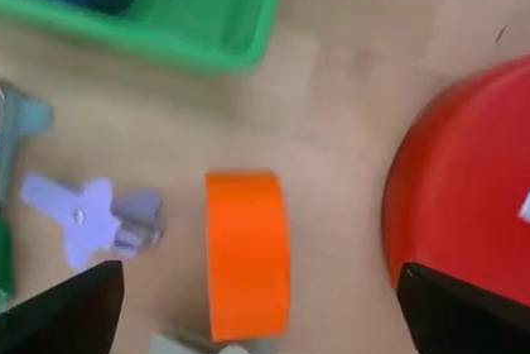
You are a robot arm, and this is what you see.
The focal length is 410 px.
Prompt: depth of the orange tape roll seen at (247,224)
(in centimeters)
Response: 12.6 centimeters.

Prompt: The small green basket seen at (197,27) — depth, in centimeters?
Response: 17.9 centimeters.

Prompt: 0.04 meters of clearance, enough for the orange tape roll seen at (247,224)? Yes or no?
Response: Yes.

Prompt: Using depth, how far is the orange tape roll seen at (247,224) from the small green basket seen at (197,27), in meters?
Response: 0.102 meters.

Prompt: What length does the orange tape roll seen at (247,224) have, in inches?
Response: 2.2 inches.

